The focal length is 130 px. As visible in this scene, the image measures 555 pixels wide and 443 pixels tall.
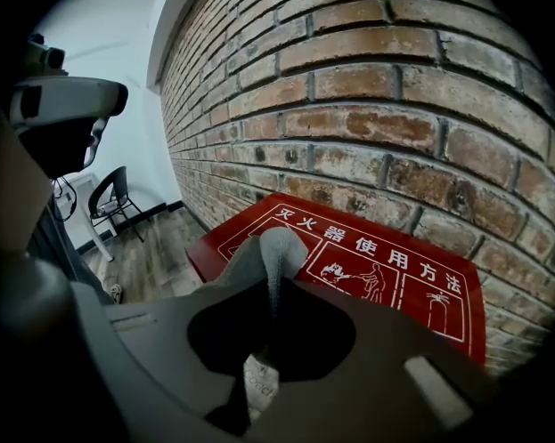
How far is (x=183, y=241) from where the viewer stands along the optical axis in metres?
0.948

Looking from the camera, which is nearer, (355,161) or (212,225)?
(355,161)

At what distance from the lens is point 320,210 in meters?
0.197

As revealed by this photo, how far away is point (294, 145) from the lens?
0.709 ft

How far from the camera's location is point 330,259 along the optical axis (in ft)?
0.422

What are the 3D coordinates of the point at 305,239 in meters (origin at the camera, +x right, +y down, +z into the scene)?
(0.032, 0.021, 0.154)

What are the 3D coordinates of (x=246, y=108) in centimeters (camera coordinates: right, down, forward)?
(-7.0, -25.1, 24.1)

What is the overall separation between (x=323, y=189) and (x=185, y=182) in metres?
1.124

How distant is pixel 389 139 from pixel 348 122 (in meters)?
0.059

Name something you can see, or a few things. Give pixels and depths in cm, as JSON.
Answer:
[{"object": "red fire extinguisher box", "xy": [384, 277], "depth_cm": 10.2}]

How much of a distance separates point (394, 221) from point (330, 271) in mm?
137

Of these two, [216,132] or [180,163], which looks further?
[180,163]

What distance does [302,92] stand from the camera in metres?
0.157

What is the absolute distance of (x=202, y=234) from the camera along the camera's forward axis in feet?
3.340

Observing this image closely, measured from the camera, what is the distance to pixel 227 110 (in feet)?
0.923

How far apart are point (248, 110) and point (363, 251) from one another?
13.30 inches

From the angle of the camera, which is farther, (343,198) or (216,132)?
(216,132)

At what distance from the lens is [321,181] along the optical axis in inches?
8.49
